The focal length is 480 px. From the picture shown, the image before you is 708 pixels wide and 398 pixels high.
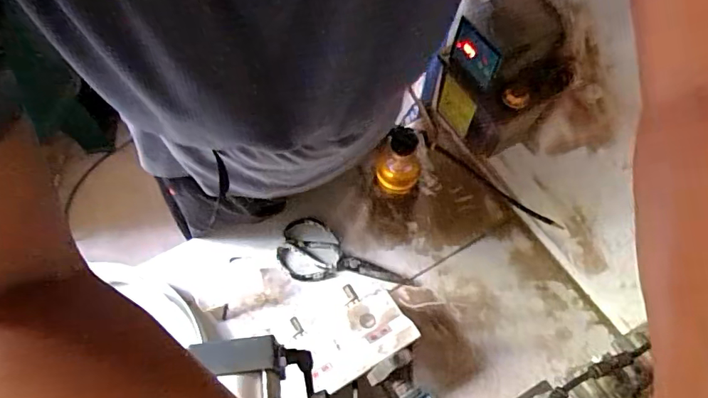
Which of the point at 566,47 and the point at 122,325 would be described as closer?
the point at 122,325

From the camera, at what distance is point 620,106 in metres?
0.583

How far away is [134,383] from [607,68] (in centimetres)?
57.7

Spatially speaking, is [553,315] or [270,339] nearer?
[270,339]

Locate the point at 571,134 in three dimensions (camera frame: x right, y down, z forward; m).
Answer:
(0.291, -0.085, 0.673)

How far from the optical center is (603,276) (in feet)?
2.484

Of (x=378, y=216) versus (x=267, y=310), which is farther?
(x=378, y=216)

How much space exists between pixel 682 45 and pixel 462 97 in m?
0.432

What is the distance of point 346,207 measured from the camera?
878 mm

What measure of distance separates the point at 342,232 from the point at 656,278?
57.1 centimetres

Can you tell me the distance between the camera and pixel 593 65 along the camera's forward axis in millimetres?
591

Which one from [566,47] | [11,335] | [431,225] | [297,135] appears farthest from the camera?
[431,225]

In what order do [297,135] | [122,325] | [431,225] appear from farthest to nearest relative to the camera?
[431,225], [297,135], [122,325]

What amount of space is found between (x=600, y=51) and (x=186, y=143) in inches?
18.65

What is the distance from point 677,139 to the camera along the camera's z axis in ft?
0.925

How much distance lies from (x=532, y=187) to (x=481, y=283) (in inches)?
7.02

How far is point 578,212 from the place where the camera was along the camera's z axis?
0.743 m

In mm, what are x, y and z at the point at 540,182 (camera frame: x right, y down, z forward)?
(295, -25, 792)

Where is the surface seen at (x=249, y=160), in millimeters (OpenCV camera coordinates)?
(-108, -39, 492)

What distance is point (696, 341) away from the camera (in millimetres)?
297

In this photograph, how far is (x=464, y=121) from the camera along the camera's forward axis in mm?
700

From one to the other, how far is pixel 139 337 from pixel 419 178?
0.717 meters

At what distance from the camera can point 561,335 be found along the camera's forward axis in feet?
2.555
